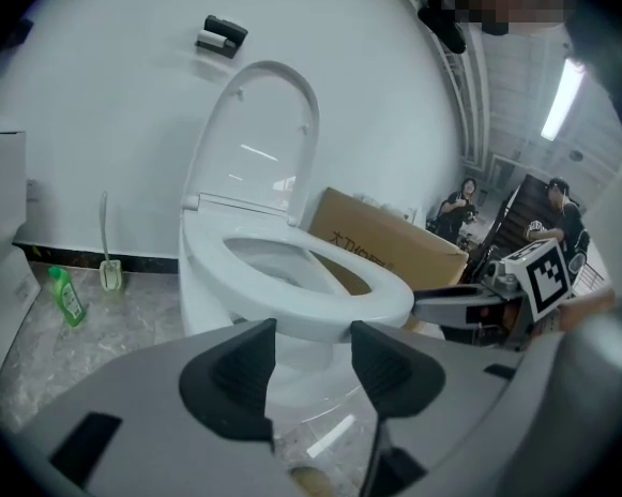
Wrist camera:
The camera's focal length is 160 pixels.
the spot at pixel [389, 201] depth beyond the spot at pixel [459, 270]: 1.02 metres
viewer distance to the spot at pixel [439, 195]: 2.35 metres
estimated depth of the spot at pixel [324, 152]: 0.83 metres
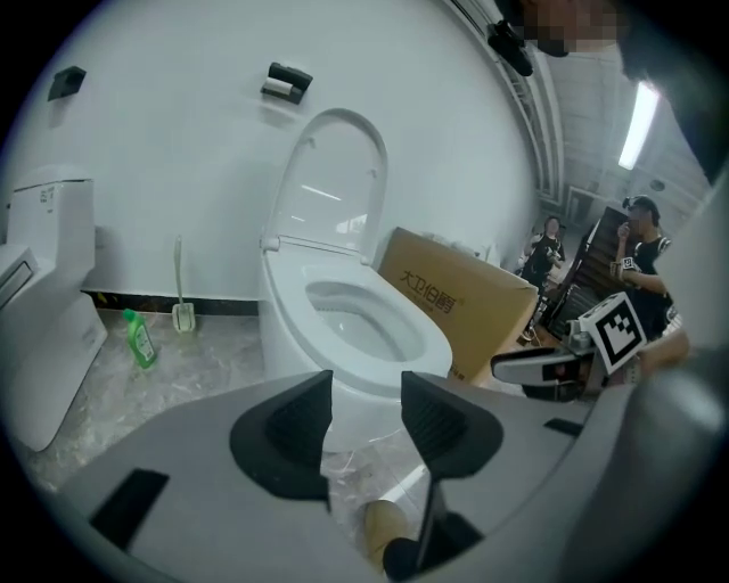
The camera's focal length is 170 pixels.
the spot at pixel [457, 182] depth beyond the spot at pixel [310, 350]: 0.88 metres
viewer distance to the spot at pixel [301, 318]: 0.26 metres
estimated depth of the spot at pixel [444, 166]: 0.98 metres
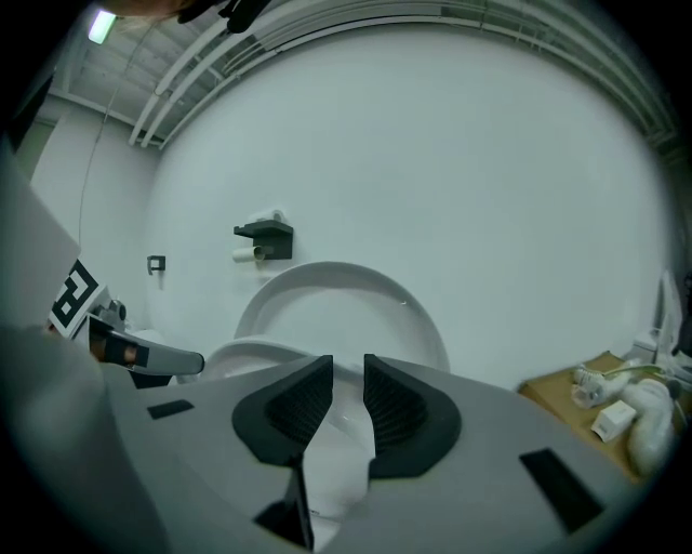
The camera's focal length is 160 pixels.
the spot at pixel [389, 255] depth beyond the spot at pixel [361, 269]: 0.18 metres
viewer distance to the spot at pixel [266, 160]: 0.52 metres
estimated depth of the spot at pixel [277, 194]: 0.50 metres
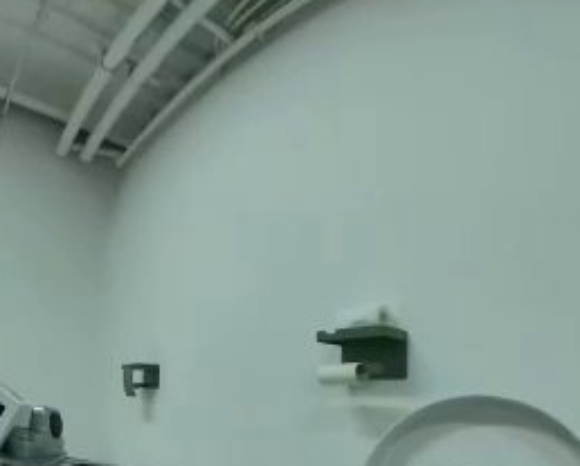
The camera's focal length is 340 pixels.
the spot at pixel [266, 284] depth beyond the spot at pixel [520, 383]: 0.57 metres
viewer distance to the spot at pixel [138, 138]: 2.43 metres
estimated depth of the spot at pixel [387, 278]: 0.72 metres
